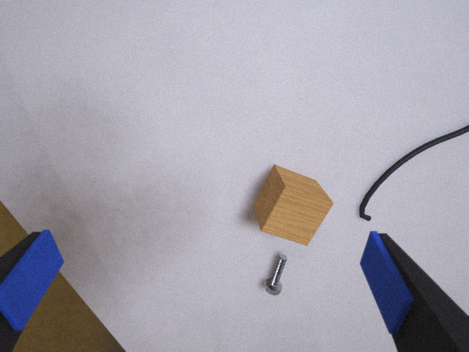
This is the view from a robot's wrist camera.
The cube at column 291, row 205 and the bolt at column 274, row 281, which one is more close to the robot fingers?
cube
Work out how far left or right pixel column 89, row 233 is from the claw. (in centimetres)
17.0 left
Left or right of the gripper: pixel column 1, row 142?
left
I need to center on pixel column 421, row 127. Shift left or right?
right
